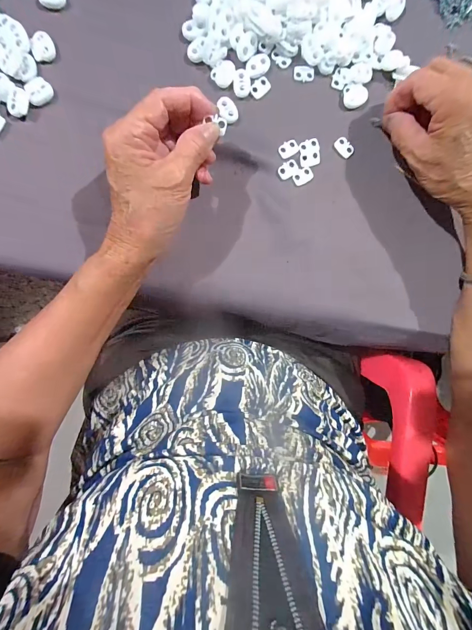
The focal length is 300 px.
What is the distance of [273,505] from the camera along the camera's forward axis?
0.615 ft

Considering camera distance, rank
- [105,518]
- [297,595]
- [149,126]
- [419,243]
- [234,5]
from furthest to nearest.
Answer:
[419,243] > [234,5] > [149,126] > [105,518] > [297,595]

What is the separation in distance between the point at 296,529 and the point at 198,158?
0.25m

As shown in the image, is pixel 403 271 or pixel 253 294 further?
pixel 403 271

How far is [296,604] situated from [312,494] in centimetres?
6.1

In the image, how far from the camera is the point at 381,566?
0.568 ft

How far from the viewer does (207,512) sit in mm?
177

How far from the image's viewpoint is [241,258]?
0.28 m

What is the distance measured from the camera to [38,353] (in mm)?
231

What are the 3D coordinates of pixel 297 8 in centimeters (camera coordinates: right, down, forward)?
(5.2, -25.7, 24.8)

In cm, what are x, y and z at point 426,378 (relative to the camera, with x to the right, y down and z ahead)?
(21.5, 7.1, 33.4)

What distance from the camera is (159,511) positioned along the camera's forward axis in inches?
6.87

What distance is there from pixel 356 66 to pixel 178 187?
0.687 ft

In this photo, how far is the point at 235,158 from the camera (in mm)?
269

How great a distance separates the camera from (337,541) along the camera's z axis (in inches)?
7.08

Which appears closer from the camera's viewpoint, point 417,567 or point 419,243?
point 417,567

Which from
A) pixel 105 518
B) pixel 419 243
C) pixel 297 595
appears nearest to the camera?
pixel 297 595

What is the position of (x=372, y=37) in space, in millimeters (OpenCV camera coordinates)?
(123, -249, 267)

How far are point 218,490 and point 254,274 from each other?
0.587 feet

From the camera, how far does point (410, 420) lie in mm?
325

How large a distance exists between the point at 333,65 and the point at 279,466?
0.34m

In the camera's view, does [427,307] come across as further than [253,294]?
Yes

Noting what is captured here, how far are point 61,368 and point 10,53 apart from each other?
0.27 metres
